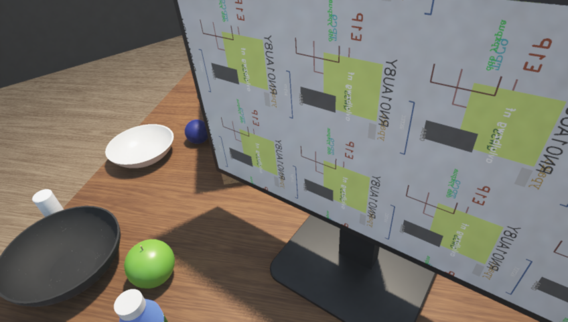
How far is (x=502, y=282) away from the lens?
387 millimetres

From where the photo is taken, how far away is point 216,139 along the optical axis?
564 mm

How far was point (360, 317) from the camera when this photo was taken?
18.90 inches

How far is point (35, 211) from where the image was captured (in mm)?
1709

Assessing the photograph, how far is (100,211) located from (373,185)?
476mm

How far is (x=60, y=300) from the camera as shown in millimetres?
503

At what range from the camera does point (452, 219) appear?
0.378 m

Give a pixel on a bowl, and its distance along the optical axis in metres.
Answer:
[140,145], 0.835 metres

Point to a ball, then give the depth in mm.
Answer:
(196, 131), 796 mm

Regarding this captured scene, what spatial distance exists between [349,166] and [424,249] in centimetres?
13.7

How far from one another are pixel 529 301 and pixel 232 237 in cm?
42.4

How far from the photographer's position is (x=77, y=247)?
614 mm

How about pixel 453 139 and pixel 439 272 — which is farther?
pixel 439 272

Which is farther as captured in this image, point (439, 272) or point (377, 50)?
point (439, 272)

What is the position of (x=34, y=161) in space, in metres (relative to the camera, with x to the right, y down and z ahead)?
(-1.431, 0.002, 2.027)

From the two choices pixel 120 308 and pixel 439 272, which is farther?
pixel 439 272

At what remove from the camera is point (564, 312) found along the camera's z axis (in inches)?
14.21

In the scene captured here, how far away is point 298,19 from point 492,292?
371mm

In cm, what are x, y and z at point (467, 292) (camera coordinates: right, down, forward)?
(26.4, 18.9, 50.7)
